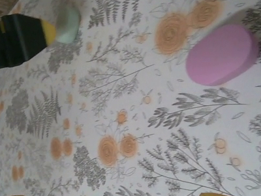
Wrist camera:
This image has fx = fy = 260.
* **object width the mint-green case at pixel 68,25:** 40 mm
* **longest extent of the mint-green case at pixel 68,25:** 62 mm
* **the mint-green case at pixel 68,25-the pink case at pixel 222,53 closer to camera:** the pink case
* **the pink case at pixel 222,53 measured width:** 58 mm
